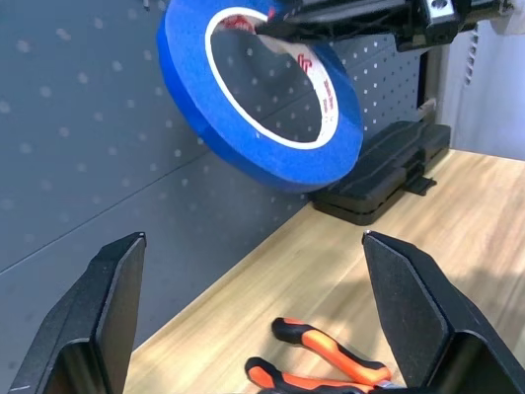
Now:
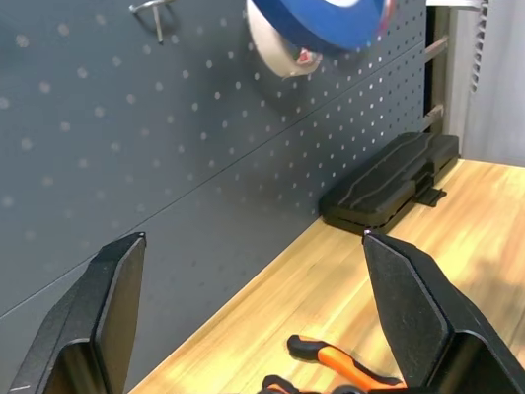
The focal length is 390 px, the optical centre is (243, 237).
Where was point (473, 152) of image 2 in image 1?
[464, 143]
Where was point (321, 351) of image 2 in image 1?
[305, 334]
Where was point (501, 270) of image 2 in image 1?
[487, 260]
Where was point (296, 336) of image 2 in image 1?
[281, 319]
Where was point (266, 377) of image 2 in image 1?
[249, 359]
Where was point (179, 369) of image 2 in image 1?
[161, 350]
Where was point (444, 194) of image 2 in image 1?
[434, 183]
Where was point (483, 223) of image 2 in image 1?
[471, 213]
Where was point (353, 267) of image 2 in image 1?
[341, 252]
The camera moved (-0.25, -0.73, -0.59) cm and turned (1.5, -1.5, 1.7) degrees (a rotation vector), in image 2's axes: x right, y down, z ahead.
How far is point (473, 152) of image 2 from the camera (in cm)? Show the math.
Same point in image 1: (464, 143)
Lens distortion: small
Without the rotation = (464, 143) rotated by (-1.5, 1.5, -1.7) degrees = (473, 146)
Shift in y = 146 - 152 = -6 px, too small to triangulate
Depth ≈ 76.7 cm
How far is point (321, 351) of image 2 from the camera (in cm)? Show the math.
Same point in image 1: (305, 334)
Lens distortion: small
Without the rotation = (305, 334) rotated by (-1.5, 1.5, -1.7) degrees = (319, 343)
Shift in y = 343 - 351 = -8 px, too small to triangulate
Depth ≈ 31.4 cm
